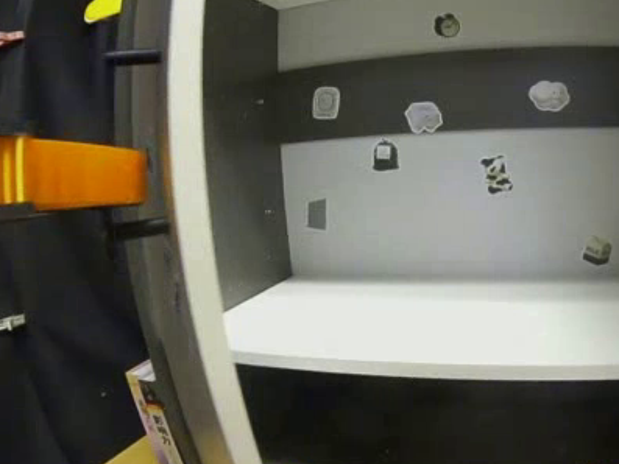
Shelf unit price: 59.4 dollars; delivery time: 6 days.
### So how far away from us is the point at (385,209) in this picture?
Roughly 0.649 meters.

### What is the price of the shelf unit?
59.4 dollars

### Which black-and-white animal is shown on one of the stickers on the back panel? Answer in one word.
Panda

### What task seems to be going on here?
The gripper seems to be opening or closing a cabinet door.

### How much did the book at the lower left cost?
Can't tell from the photo.

